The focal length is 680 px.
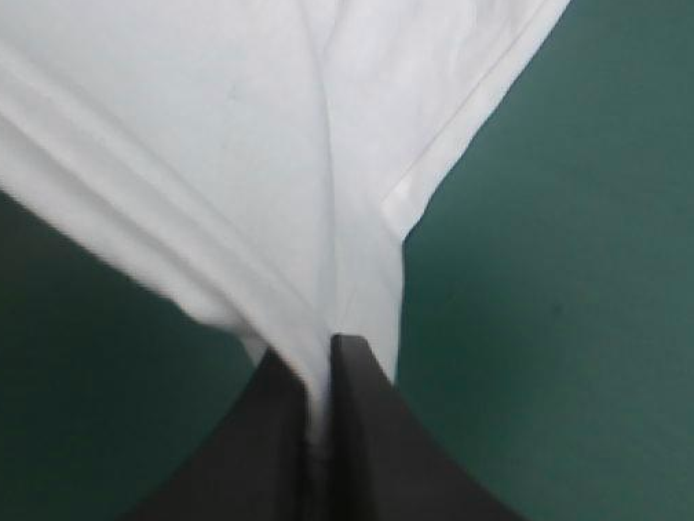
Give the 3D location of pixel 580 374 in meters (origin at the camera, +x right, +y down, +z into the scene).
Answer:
(0.083, 0.040, 0.253)

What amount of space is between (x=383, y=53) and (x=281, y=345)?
0.533 feet

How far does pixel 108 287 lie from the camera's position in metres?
0.27

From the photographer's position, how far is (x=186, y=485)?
7.5cm

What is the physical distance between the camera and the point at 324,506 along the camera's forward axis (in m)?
0.11

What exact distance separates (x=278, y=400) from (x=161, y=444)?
19.3 cm

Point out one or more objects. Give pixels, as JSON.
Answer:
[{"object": "cloth", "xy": [285, 127]}]

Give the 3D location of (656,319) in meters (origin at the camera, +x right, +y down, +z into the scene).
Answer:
(0.108, 0.020, 0.250)

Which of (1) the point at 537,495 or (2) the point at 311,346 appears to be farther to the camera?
(1) the point at 537,495

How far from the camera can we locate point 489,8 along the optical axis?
0.25m

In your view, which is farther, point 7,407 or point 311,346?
point 7,407

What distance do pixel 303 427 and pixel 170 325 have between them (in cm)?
17.9

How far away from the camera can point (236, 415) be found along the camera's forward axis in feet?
0.30

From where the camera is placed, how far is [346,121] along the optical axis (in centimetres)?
24.0

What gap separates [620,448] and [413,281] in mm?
91

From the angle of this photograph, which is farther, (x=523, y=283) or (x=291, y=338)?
(x=523, y=283)

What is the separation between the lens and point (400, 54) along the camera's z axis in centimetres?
24.7

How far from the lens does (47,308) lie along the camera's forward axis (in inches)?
10.80
